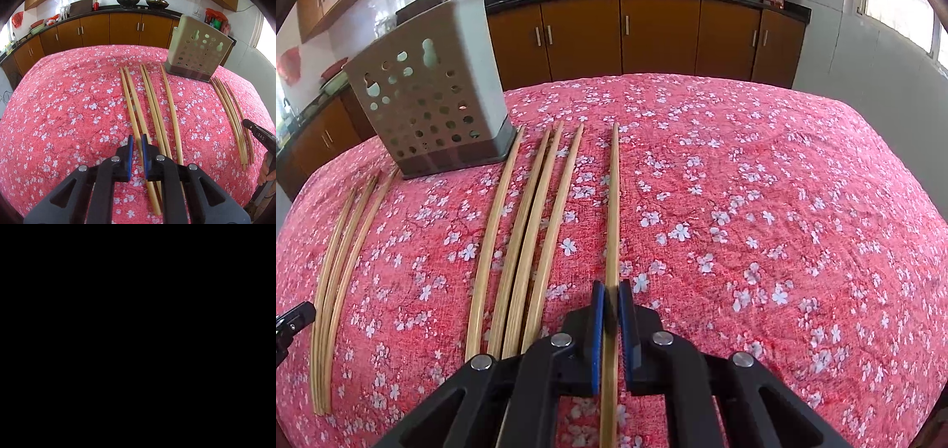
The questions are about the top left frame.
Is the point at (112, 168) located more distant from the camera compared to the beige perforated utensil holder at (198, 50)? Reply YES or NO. NO
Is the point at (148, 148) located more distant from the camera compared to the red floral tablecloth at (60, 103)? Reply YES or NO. NO
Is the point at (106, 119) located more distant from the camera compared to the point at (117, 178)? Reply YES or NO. YES
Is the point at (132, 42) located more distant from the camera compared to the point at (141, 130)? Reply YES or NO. YES
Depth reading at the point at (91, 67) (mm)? 211mm
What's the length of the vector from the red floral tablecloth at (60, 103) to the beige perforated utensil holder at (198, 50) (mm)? 285mm
